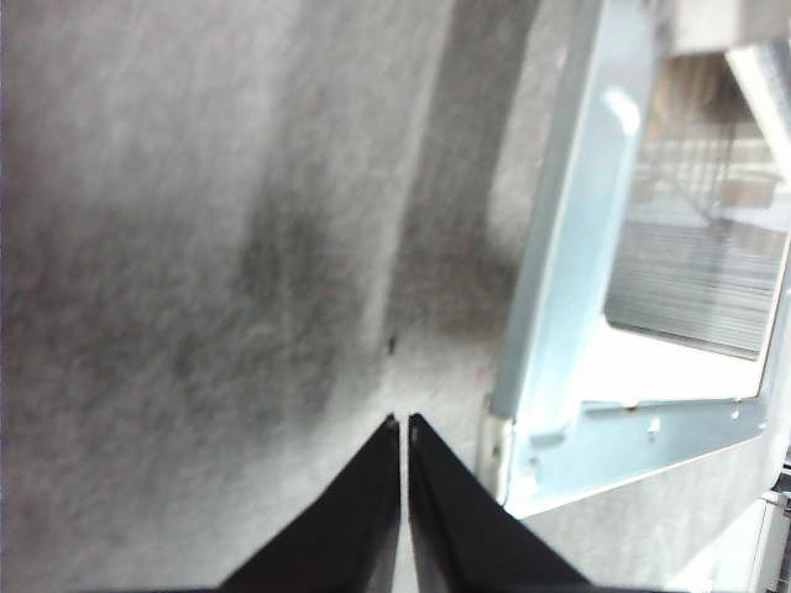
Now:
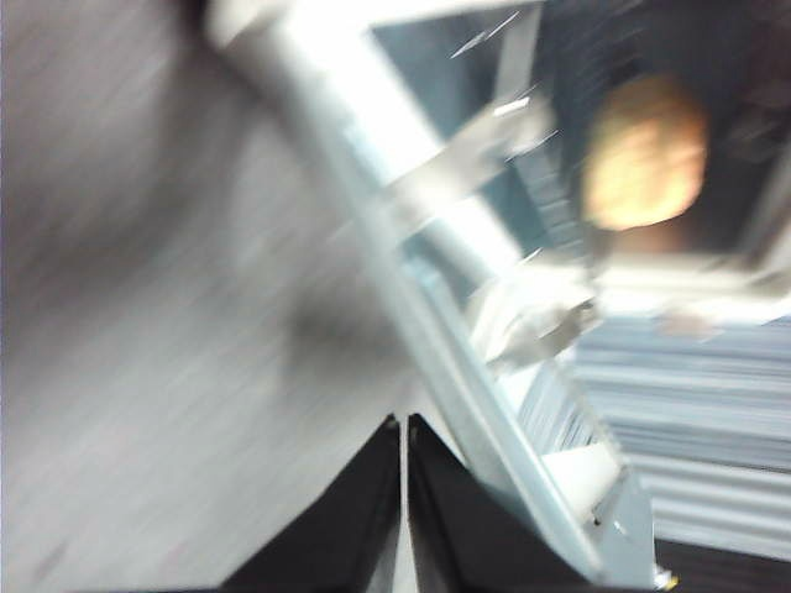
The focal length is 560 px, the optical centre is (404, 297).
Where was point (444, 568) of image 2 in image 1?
on the gripper
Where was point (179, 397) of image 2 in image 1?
[502, 197]
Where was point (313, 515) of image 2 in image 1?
on the gripper
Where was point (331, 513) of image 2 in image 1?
on the gripper
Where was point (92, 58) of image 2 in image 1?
out of view
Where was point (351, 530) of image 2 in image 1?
on the gripper
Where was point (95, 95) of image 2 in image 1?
out of view
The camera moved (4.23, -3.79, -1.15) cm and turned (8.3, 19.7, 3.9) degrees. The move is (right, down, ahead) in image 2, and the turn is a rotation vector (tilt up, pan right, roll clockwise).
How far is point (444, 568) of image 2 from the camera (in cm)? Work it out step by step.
Match in image 1: it moves with the camera, so can't triangulate
Depth ≈ 7.3 cm
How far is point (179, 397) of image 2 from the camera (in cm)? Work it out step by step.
Match in image 1: (502, 197)
Lens distortion: small
Corrected for the turn = (502, 197) rotated by (-8.3, -19.7, -3.9) degrees = (303, 280)
Disparity in x = 303 - 179 = 124 px
Pixels from centre = 303 - 404 = -101 px
Depth = (focal length × move right - pixels from centre × move ahead) / disparity = (560 × 4.23 - (-101) × (-1.15)) / 124 = (2368.8 - 116.15) / 124 = 2252.65 / 124 = 18.2 cm
